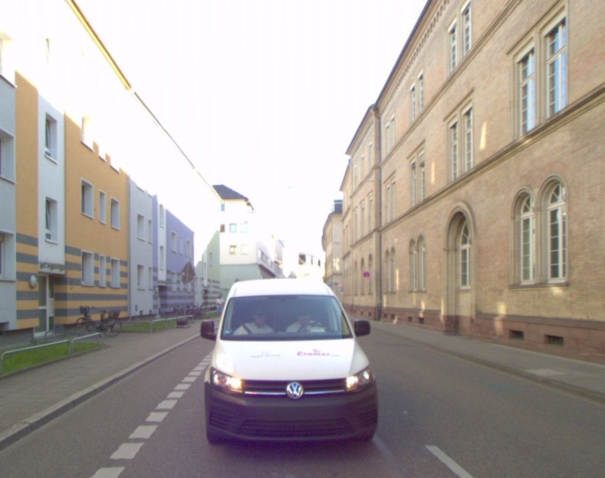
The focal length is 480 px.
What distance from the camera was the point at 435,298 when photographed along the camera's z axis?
21487mm

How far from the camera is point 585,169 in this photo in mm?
11849

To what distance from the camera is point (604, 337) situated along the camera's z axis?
1065 cm

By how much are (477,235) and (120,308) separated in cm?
1562

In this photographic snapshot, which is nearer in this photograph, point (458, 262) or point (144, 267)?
point (458, 262)

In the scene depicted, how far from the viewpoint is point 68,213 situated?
16.4 m

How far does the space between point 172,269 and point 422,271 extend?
1636 centimetres

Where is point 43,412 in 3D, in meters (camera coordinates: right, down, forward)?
(-3.70, 2.45, 6.12)

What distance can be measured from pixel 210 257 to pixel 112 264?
2387 cm

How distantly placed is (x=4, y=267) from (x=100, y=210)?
7.35 metres

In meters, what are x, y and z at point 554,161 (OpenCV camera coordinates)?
(6.19, -1.85, 13.13)

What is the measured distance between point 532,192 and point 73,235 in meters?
14.8

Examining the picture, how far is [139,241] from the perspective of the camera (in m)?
25.0

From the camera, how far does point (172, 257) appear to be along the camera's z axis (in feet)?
103

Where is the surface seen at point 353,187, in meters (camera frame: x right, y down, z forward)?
(3.93, -4.10, 41.76)

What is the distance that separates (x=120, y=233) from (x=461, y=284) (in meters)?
15.4

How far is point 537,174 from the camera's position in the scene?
1381 cm

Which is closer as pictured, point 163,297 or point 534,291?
point 534,291

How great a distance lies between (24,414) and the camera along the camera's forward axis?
595 cm

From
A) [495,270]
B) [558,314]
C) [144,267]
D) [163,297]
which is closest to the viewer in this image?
[558,314]

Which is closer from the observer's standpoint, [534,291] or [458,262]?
[534,291]

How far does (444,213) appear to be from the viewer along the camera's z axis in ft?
68.2

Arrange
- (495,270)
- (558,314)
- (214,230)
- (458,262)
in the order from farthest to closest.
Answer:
(214,230) > (458,262) > (495,270) > (558,314)
